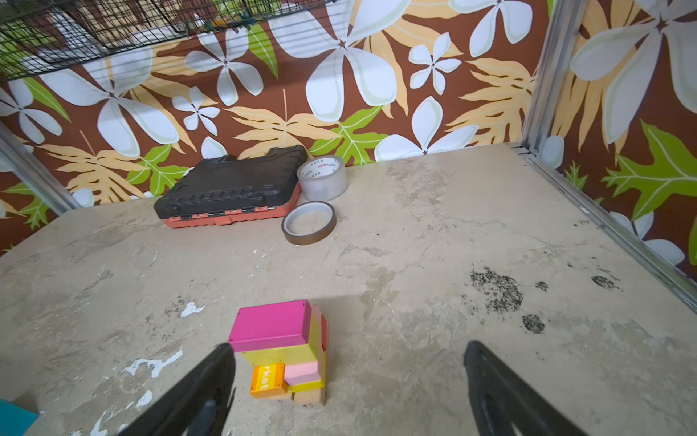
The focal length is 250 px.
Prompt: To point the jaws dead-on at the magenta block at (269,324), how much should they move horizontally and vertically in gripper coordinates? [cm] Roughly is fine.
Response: left by 6cm, down by 7cm

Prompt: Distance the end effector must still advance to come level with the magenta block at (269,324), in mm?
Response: approx. 74mm

